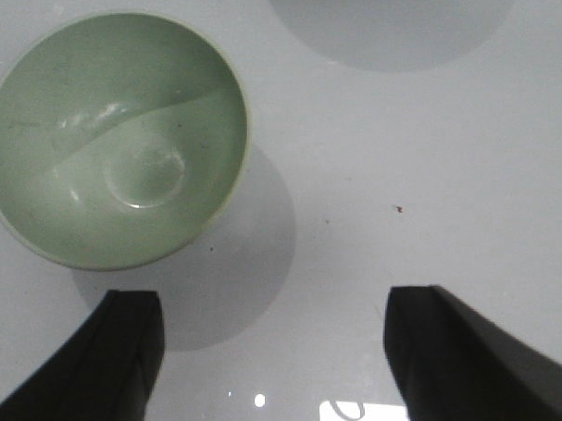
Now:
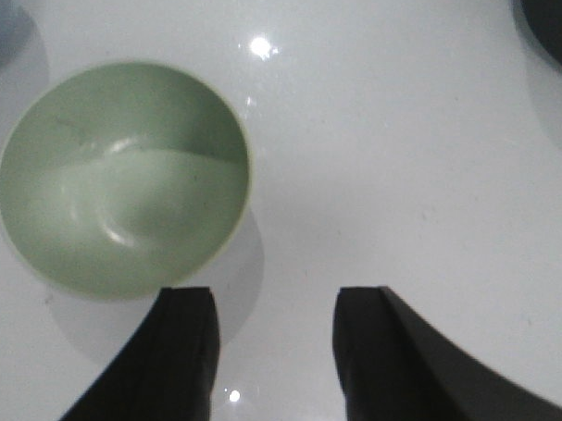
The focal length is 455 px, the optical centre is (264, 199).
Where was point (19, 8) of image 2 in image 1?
out of view
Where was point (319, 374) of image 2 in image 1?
hidden
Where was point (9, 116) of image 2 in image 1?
out of view
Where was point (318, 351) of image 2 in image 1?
hidden
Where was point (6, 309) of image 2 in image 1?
out of view
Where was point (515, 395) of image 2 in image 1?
on the gripper
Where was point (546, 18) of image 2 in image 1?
out of view
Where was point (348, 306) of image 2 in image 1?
on the gripper
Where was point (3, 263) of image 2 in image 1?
out of view
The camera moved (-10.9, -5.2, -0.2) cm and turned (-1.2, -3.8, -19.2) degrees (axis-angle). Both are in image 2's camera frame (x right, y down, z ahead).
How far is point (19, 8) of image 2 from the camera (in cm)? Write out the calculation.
Same point in image 1: out of view, so can't triangulate
Depth by eye ≈ 32.5 cm
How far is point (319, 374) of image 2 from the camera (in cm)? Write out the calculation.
Same point in image 1: hidden, so can't triangulate
Depth by eye ≈ 26.8 cm
